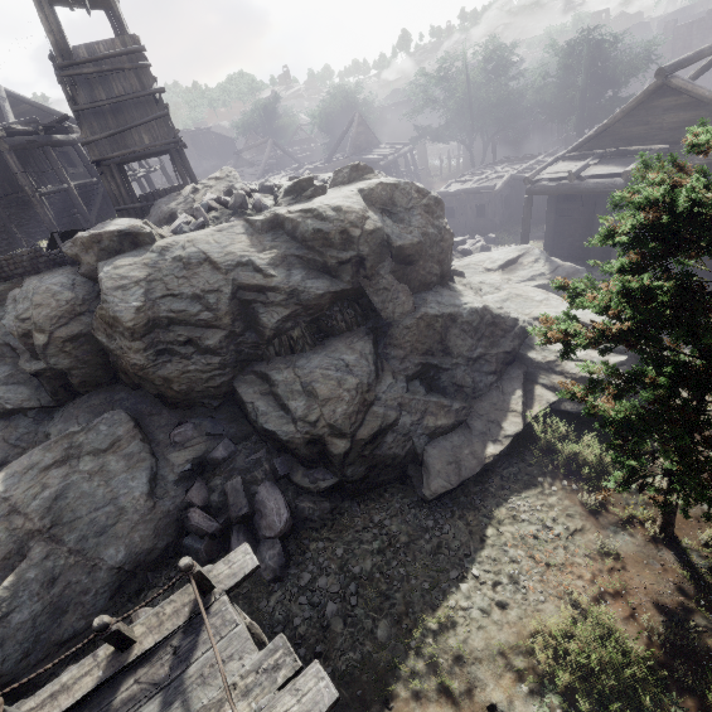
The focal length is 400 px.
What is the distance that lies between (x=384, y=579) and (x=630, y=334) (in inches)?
256

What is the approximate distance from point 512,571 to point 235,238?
10.3m

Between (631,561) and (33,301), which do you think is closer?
(631,561)

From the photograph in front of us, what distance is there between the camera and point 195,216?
1262cm

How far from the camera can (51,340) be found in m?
10.9

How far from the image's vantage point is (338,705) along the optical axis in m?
6.72

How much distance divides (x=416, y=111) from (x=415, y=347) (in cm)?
3789

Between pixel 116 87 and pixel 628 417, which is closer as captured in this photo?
pixel 628 417

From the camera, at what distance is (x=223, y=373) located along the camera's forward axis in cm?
1071

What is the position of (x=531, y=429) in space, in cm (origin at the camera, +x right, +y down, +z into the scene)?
(476, 197, 1103)

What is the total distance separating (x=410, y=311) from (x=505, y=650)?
7817mm

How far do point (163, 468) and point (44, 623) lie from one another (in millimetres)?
3577

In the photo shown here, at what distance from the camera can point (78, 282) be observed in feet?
38.1

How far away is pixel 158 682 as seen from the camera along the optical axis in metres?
5.20

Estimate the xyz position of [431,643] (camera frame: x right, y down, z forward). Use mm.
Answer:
(1332, 5049, 7239)

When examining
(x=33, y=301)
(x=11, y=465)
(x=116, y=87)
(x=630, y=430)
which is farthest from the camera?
(x=116, y=87)

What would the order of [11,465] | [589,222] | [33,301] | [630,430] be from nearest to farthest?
1. [630,430]
2. [11,465]
3. [33,301]
4. [589,222]

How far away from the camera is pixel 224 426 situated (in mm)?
11188

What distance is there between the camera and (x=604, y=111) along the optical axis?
32.9 metres

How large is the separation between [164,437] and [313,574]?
5.42 meters

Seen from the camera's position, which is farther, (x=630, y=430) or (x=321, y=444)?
(x=321, y=444)

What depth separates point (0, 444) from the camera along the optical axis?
38.2 ft

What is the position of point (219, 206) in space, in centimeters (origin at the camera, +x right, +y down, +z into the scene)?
(-457, -505, 1339)
